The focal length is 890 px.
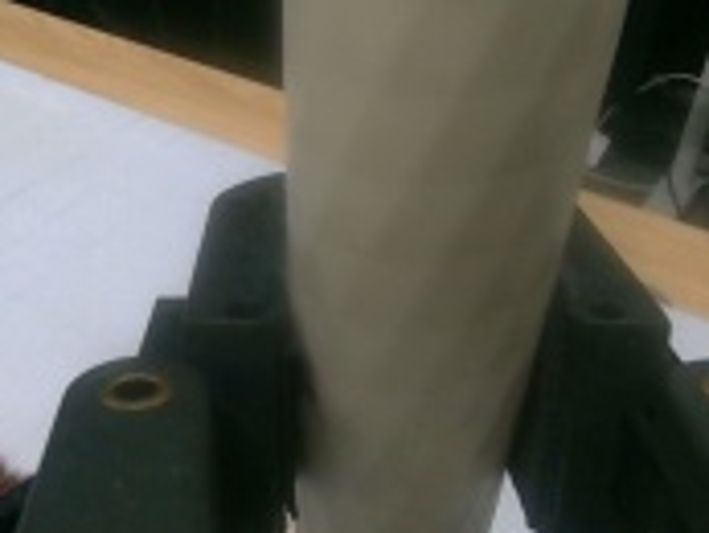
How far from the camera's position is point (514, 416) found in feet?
0.28

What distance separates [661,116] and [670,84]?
0.07 metres

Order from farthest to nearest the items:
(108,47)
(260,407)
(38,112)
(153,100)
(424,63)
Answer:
(108,47)
(153,100)
(38,112)
(260,407)
(424,63)

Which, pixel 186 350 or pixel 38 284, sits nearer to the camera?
pixel 186 350

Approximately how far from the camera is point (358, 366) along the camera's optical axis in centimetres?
7.7

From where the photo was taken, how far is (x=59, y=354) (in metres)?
0.34

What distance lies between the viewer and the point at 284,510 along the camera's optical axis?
0.09 meters

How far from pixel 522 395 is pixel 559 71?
35mm

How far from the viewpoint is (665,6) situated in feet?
5.29

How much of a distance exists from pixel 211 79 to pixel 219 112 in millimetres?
46

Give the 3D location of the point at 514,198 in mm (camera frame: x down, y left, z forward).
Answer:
(-5, -12, 66)

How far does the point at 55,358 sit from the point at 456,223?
30.6cm

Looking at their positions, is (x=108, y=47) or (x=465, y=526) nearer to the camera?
(x=465, y=526)

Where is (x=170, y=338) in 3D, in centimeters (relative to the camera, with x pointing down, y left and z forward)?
(0.6, 1.7, 8.1)

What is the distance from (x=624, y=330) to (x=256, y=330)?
31 millimetres

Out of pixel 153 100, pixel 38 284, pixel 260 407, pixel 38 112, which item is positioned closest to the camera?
pixel 260 407

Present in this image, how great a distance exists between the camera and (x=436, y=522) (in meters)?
0.09

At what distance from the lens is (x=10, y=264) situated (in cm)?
38.6

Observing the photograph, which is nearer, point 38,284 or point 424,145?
point 424,145

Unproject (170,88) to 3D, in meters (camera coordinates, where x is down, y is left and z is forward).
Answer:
(-0.113, 0.116, 0.553)

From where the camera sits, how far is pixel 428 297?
0.07m

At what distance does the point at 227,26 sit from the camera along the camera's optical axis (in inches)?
63.78

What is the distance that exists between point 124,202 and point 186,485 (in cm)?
38.0
